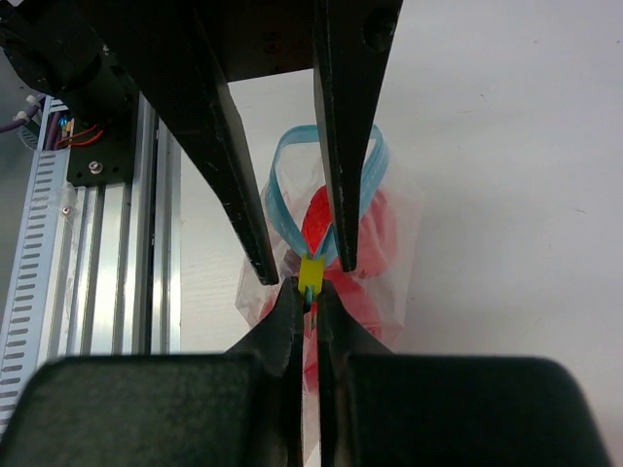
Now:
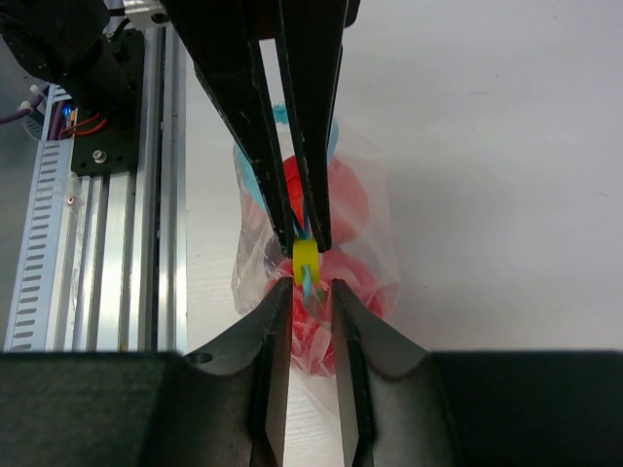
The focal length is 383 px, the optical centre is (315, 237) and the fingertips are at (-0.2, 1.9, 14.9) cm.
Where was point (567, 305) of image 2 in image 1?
[545, 317]
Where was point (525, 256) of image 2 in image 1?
[509, 270]
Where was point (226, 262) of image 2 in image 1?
[220, 272]
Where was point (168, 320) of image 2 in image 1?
[162, 329]
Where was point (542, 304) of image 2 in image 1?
[523, 315]
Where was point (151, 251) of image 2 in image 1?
[145, 261]
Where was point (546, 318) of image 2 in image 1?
[526, 329]
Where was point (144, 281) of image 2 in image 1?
[138, 290]
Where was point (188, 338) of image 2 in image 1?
[181, 346]
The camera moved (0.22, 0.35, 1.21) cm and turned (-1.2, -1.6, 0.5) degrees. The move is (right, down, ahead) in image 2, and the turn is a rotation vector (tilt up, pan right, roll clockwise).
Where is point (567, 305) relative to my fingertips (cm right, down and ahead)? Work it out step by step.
Match in image 1: (545, 317)
Lens distortion: small
Corrected for the turn = (545, 317) rotated by (1.2, 1.6, -0.5) degrees = (559, 308)
Parallax in x = 559 − 567 = -8 px, too small to triangulate
Estimated depth ≈ 31.3 cm
Right of the camera ≈ 20.9 cm
Down from the camera ≈ 5.7 cm
From the fingertips = (right, down, depth) − fingertips = (20.9, 5.7, 31.3) − (-0.2, 1.9, 14.9) = (21.1, 3.8, 16.4) cm
If I closed now, would that point be between the fingertips? no
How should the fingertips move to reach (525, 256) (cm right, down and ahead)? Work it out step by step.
Match in image 1: (509, 270)
Lens distortion: small
Corrected for the turn = (509, 270) rotated by (1.2, 1.6, -0.5) degrees = (523, 261)
Parallax in y = 261 − 256 = 5 px, too small to triangulate
Estimated depth ≈ 33.1 cm
Right of the camera ≈ 18.3 cm
Down from the camera ≈ 1.6 cm
From the fingertips = (right, down, depth) − fingertips = (18.3, 1.6, 33.1) − (-0.2, 1.9, 14.9) = (18.5, -0.3, 18.2) cm
If I closed now, would that point be between the fingertips? no
